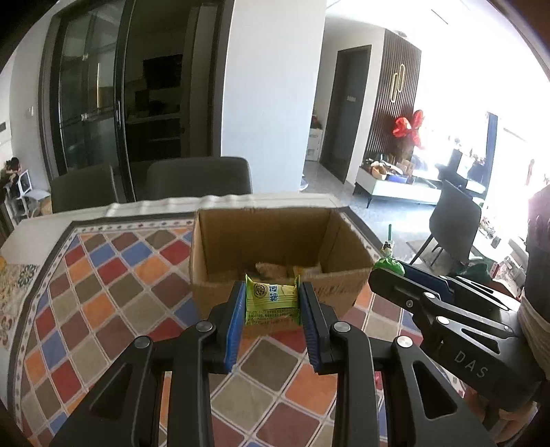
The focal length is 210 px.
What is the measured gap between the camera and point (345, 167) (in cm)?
290.6

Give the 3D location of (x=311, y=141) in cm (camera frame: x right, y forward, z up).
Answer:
(67.2, 335.4, 158.5)

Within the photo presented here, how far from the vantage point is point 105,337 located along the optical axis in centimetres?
24.8

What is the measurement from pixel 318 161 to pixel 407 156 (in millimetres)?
1688

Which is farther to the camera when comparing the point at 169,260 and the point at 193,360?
the point at 169,260

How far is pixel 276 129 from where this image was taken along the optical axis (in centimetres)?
128.1

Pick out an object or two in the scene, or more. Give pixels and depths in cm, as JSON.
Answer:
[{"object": "cardboard box", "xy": [220, 272], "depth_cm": 39.7}, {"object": "green snack packet", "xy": [272, 301], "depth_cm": 11.6}, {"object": "bench", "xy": [103, 303], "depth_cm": 30.0}]

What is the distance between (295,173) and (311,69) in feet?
2.549

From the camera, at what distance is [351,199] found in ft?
8.161

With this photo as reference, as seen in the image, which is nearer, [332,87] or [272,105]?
[272,105]

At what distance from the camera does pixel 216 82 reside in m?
0.995

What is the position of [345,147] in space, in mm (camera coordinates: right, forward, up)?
(1105, 2863, 1299)

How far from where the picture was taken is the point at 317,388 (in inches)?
9.70

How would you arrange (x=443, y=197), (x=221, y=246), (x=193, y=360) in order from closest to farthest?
(x=193, y=360), (x=221, y=246), (x=443, y=197)

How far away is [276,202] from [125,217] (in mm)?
487

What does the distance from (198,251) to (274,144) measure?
4.057 ft

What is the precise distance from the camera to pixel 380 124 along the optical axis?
2.078m

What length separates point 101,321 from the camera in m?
0.269
